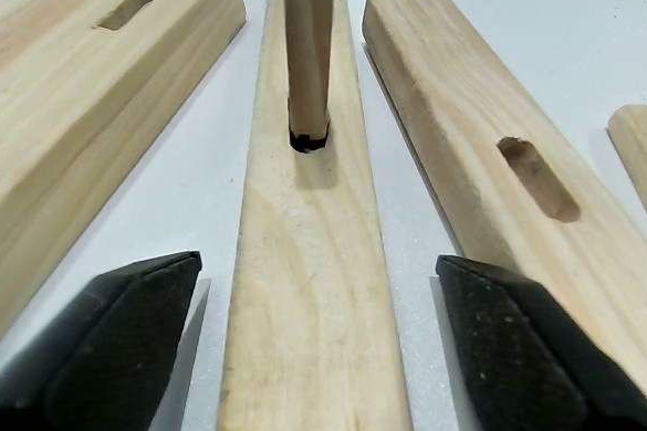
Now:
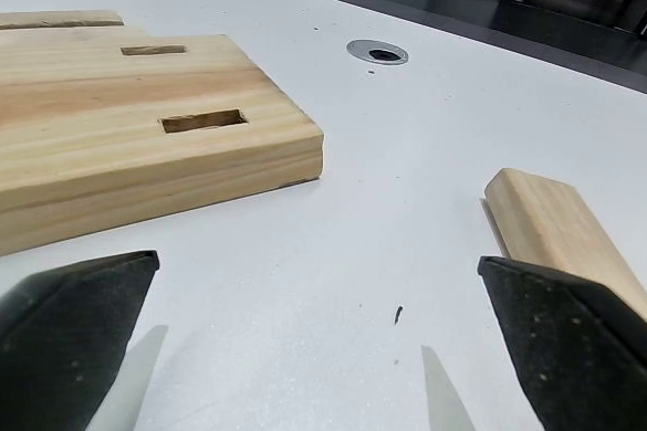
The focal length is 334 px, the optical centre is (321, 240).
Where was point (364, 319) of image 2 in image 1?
[238, 189]
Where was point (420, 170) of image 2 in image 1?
hidden
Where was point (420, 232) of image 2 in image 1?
hidden
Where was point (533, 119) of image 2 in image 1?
out of view
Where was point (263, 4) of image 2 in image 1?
out of view
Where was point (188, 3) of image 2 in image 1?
out of view
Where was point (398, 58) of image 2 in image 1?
out of view
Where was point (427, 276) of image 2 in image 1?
hidden
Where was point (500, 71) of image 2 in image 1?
out of view
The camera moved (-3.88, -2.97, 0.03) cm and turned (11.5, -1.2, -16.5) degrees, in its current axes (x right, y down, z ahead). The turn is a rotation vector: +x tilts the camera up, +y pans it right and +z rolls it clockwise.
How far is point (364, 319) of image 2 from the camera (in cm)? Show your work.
In image 1: (238, 189)
Lens distortion: small
With the camera's turn undone = (238, 189) rotated by (-11.5, 1.2, 16.5) degrees = (255, 236)
Shift in x = 255 − 364 = -109 px
Pixels from centre = 255 − 321 = -66 px
Depth = (focal length × move right − pixels from centre × move ahead) / shift = (334 × (-3.88) − (-66) × 0.03) / (-109) = (-1295.92 − (-1.98)) / (-109) = -1293.94 / (-109) = 11.9 cm
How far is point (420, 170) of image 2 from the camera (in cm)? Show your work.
In image 1: hidden, so can't triangulate
Estimated depth ≈ 18.9 cm
